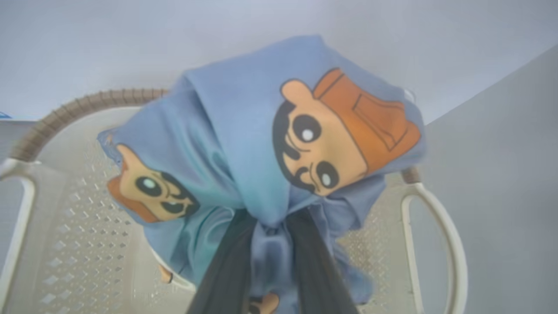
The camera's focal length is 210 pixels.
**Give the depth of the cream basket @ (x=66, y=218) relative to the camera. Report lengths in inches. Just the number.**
5.4

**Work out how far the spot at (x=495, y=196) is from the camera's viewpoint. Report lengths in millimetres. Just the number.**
288

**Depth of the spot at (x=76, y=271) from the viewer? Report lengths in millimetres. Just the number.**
143

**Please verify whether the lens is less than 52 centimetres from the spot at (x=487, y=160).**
Yes

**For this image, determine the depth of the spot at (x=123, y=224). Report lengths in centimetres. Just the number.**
18.9

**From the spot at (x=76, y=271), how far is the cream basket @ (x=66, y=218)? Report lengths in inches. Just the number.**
1.6

